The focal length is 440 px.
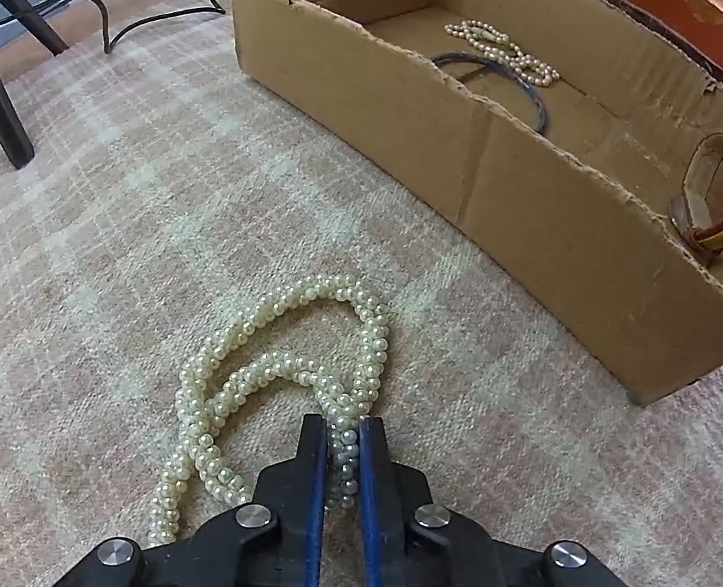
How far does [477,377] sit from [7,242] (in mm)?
205

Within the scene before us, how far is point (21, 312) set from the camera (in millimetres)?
137

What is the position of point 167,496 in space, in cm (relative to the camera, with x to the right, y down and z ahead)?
(-5.4, 5.7, 10.8)

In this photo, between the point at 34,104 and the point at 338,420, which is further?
the point at 34,104

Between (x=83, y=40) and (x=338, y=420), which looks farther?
(x=83, y=40)

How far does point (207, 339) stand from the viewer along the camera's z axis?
0.134 metres

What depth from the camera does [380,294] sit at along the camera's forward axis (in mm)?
152

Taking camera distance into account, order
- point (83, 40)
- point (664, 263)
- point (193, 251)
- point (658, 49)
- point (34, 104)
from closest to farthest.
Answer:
1. point (664, 263)
2. point (193, 251)
3. point (658, 49)
4. point (34, 104)
5. point (83, 40)

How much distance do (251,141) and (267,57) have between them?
0.042m

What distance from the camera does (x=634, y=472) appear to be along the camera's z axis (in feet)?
0.413

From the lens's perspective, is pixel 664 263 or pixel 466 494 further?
pixel 466 494

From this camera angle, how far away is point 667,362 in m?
0.116

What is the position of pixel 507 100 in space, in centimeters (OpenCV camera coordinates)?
(7.9, -10.4, 21.4)

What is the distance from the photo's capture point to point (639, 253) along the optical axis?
0.337 ft

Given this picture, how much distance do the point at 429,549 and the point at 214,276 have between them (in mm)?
117

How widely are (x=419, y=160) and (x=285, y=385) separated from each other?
9.1 cm

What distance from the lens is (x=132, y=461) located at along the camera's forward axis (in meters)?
0.116

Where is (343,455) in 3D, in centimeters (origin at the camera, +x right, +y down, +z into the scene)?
(-0.5, 4.5, 11.8)

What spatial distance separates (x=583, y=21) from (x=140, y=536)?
326 mm

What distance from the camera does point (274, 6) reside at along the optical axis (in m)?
0.148

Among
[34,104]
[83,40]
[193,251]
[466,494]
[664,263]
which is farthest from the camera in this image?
[83,40]

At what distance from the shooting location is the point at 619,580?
0.178 ft

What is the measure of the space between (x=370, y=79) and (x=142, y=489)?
0.153 meters
